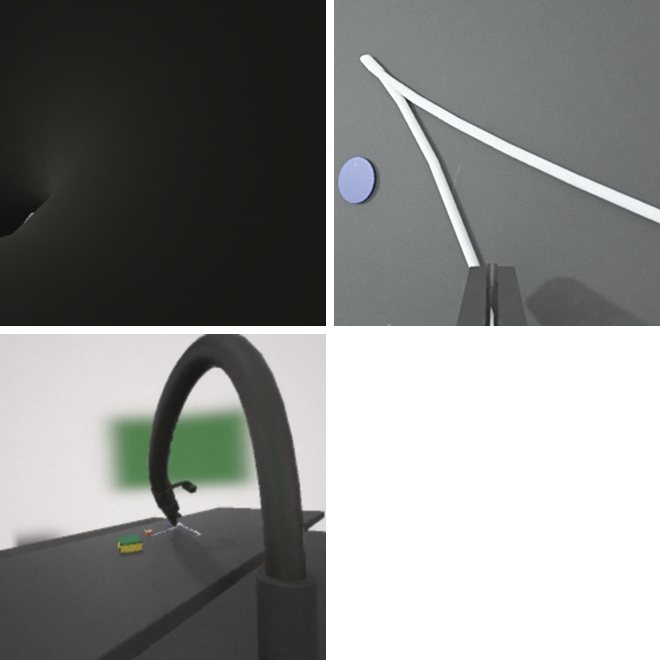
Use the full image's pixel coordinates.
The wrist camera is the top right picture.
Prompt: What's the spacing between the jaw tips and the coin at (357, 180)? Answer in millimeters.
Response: Around 79 mm to the coin at (357, 180).

